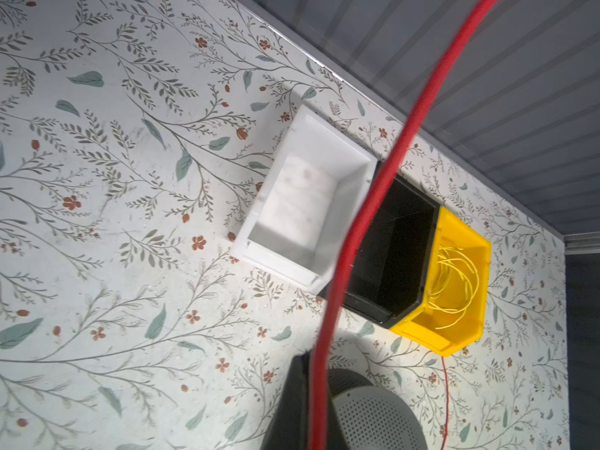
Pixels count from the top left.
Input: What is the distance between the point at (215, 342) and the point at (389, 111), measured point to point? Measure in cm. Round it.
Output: 46
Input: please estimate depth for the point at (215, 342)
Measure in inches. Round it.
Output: 12
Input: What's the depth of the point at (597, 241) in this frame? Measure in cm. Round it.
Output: 63
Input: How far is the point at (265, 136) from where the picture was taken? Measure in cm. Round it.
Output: 36
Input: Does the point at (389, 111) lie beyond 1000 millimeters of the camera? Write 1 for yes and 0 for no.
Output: 0
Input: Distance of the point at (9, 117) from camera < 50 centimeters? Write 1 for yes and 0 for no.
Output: 1
